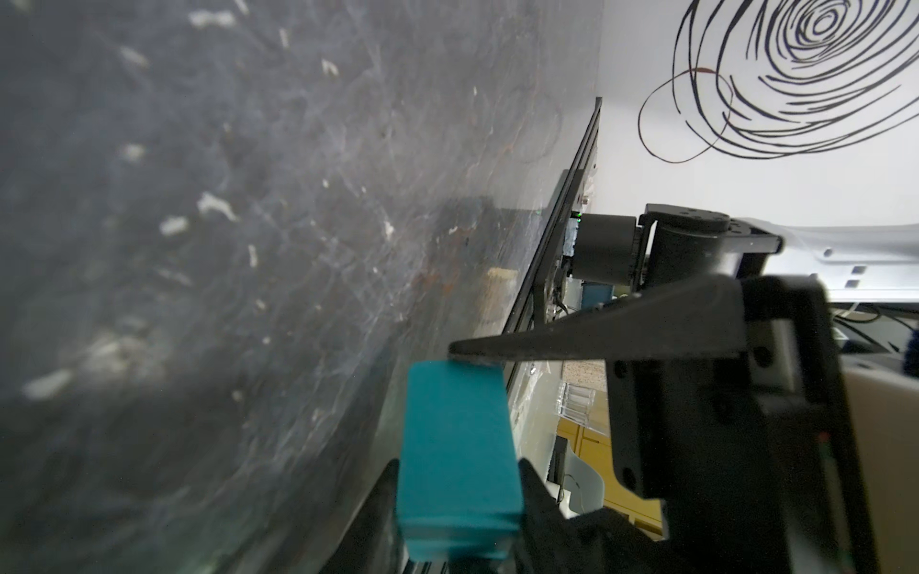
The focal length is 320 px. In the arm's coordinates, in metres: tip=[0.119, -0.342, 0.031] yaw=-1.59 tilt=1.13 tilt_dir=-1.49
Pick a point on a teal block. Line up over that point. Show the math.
Teal block: pixel (458, 447)
Where the gripper would land: (391, 444)
Error right in the image ≈ -0.005 m (measured in the arm's xy plane; from this camera angle, the point appears right of the landing spot)
Error up in the image ≈ 0.016 m
Image right, in the arm's axes = (cos(yaw), sin(yaw)) = (cos(-1.59), sin(-1.59)) = (-0.019, -1.000)
Image up, in the arm's axes = (-sin(yaw), cos(yaw)) = (1.000, -0.019)
Move = error right · image right + error up · image up = -0.005 · (-0.019, -1.000) + 0.016 · (1.000, -0.019) = (0.016, 0.005) m
Goal = tip + move = (0.119, -0.342) + (0.016, 0.005) = (0.135, -0.337) m
Length of the move = √(0.016² + 0.005²) = 0.017 m
Already lined up (within 0.02 m)? 0.017 < 0.02, so yes
